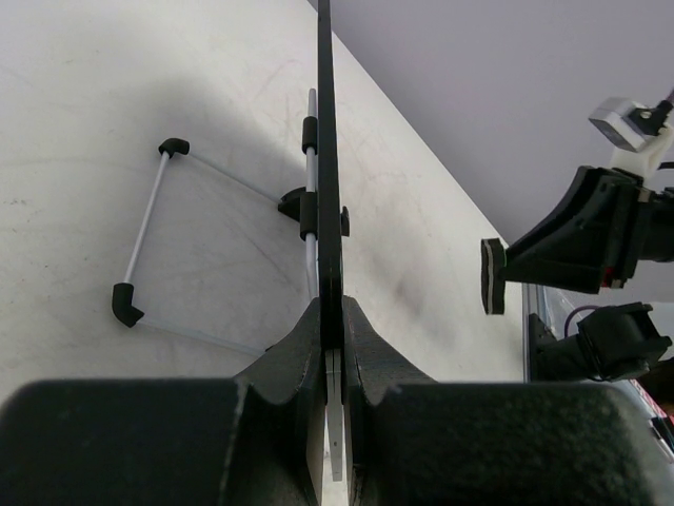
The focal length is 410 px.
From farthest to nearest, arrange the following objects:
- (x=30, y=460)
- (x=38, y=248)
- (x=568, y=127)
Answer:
(x=568, y=127)
(x=38, y=248)
(x=30, y=460)

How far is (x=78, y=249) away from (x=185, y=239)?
0.228 feet

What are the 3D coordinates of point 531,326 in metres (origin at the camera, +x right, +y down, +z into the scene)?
(0.305, 0.106, 0.652)

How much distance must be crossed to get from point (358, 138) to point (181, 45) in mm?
249

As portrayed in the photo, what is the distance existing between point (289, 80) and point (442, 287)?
321 millimetres

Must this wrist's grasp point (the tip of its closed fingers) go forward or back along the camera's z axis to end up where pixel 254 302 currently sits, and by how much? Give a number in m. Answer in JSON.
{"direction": "forward", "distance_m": 0.157}

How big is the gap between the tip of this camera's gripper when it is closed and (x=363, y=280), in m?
0.26

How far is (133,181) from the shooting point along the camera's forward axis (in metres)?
0.28

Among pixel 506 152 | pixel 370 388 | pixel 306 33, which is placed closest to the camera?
pixel 370 388

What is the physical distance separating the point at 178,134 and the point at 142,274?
5.41 inches

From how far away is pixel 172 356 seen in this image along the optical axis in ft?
0.80

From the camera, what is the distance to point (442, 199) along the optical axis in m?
0.67

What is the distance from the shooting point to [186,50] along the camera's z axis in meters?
0.40

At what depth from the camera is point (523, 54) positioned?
67.6 cm

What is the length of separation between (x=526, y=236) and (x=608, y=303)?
1.921 feet

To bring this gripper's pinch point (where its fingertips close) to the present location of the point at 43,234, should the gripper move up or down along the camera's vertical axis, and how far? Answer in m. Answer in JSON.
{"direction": "up", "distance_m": 0.031}

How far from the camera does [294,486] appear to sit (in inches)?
2.56

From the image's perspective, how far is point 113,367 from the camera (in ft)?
0.72

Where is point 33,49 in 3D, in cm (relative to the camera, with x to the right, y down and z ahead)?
(-21.1, -14.5, 28.2)

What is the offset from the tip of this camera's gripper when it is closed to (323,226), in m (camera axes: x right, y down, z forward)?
(-0.002, -0.026, -0.039)

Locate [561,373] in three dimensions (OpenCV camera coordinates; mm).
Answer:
(307, 157, 565)

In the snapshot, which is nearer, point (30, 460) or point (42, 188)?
point (30, 460)

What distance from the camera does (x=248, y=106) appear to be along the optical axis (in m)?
0.42

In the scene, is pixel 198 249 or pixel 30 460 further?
pixel 198 249

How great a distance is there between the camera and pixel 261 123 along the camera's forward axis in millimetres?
423

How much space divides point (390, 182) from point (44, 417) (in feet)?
1.82

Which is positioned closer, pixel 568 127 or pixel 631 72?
pixel 631 72
